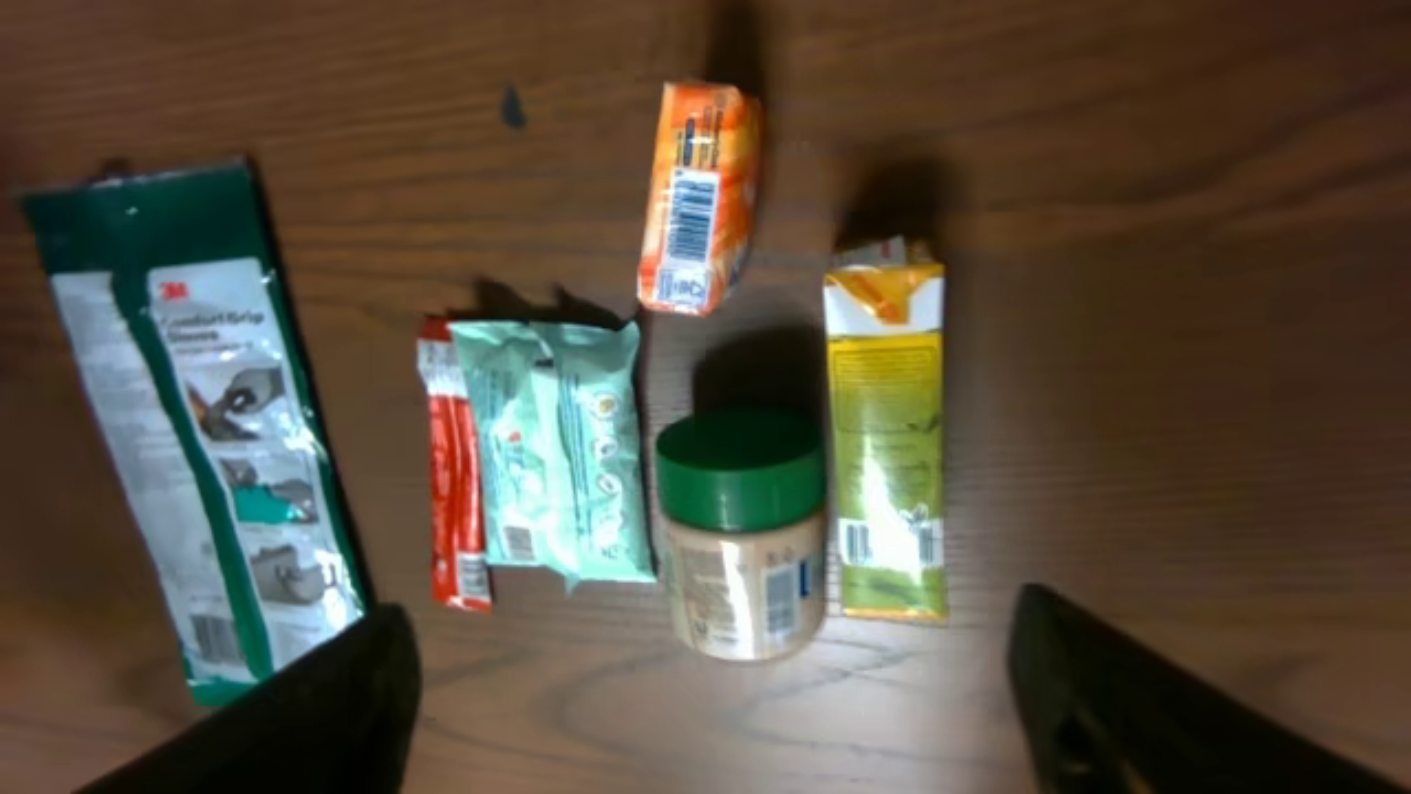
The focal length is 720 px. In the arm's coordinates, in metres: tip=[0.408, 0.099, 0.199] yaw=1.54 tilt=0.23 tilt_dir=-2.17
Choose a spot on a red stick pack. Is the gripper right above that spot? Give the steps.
Red stick pack: at (457, 521)
Going straight down, the gripper lands at: (801, 328)
Offset right in the image ≈ -0.160 m
Offset up in the image ≈ -0.101 m
Image right, in the arm's axes = (cos(yaw), sin(yaw)) = (cos(1.54), sin(1.54)) = (0.031, 1.000)
Image up, in the arm's axes = (-sin(yaw), cos(yaw)) = (-1.000, 0.031)
Move = offset right × image right + offset up × image up = -0.160 × (0.031, 1.000) + (-0.101) × (-1.000, 0.031) = (0.096, -0.163) m
New position = tip + move = (0.408, 0.099) + (0.096, -0.163) = (0.504, -0.064) m
Length of the move = √(0.096² + (-0.163)²) = 0.189 m
Lined up (within 0.02 m)? 0.189 ≥ 0.02, so no
